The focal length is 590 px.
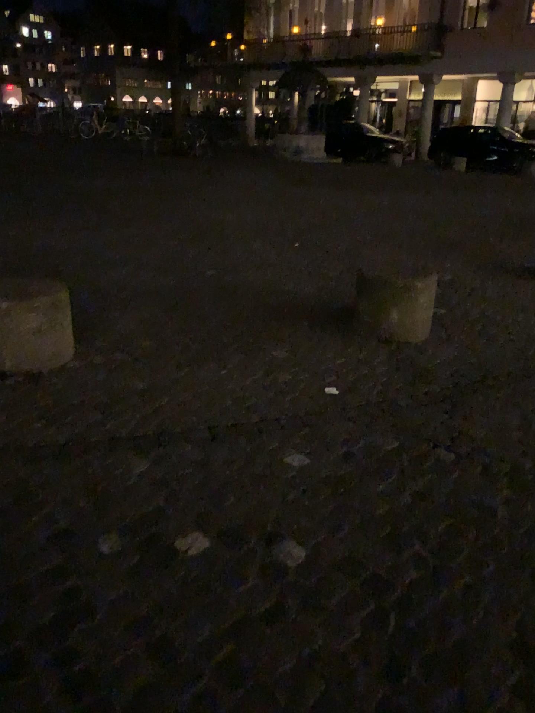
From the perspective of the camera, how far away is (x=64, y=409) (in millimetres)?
2740

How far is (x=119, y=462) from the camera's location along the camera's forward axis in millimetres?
2334

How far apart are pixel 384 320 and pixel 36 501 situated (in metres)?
2.26

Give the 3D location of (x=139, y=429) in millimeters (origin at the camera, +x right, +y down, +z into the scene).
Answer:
(-558, 352, 2590)

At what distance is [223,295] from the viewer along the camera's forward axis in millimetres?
4340

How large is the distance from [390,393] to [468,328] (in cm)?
115

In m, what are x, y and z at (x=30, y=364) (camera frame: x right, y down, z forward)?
(-1.22, 0.08, 3.06)

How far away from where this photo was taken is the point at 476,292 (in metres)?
4.55

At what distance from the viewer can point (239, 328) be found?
12.2 feet

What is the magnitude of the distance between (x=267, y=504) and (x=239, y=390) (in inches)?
37.6

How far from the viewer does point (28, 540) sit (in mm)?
1888

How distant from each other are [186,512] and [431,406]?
1395 mm

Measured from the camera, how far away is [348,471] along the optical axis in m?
2.29

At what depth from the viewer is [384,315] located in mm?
3564

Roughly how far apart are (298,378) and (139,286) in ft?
6.23

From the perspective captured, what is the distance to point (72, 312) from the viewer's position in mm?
3936

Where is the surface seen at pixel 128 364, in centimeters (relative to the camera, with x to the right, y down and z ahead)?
(-75, 9, 320)
